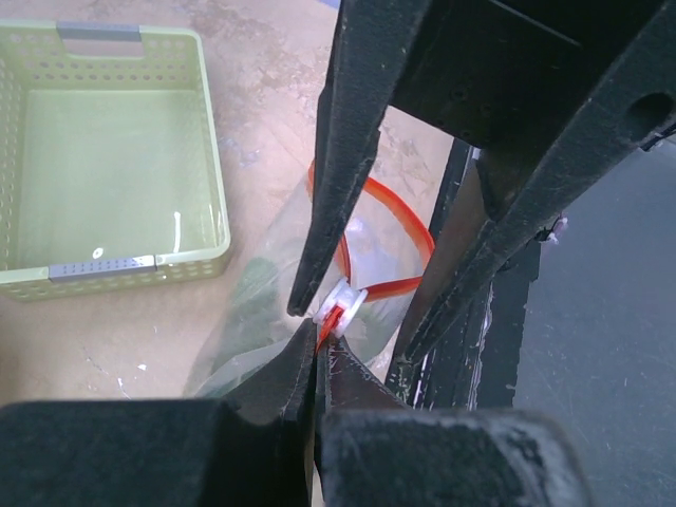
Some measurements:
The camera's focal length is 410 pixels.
Input: What distance separates the white slider located at x=341, y=302 from the camera (centimeters)? Answer in JSON.
Output: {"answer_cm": 11.7}
Input: How far apart, point to point, are the white slider located at x=341, y=302 and the surface at x=494, y=20 (centimeters)? Answer in JSON.
Output: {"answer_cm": 8.1}
Input: Can you tell how far the surface at x=517, y=399 is from the camera (centimeters)? Answer in JSON.
Output: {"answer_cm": 45.9}
Input: So how far is the surface at x=517, y=399 from the surface at x=499, y=127 (centimeters)? Answer in JSON.
Output: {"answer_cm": 42.1}
Input: What depth does the camera see the surface at x=523, y=329 at (centimeters)? Answer in JSON.
Output: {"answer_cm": 49.8}
Input: Measure the surface at x=523, y=372 to the surface at x=381, y=155, straight line. Give it in centimeters. Answer in JSON.
Output: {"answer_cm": 33.0}
